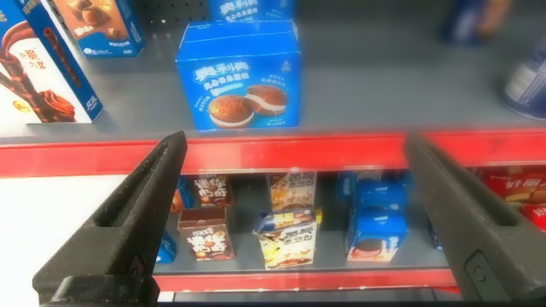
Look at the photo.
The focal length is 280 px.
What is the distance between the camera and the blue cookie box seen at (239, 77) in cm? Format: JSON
{"result_cm": 24.3}
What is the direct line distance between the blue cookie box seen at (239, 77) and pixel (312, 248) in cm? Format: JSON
{"result_cm": 41.7}
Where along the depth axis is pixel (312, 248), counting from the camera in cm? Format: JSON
{"result_cm": 55.7}
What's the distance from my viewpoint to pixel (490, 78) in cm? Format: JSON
{"result_cm": 33.1}
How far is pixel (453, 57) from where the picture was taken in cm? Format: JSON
{"result_cm": 37.1}
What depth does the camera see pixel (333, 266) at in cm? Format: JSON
{"result_cm": 58.7}
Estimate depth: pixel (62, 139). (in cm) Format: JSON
{"result_cm": 29.6}
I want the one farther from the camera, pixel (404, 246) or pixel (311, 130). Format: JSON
{"result": "pixel (404, 246)"}
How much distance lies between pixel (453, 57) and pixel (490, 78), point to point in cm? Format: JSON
{"result_cm": 5.9}
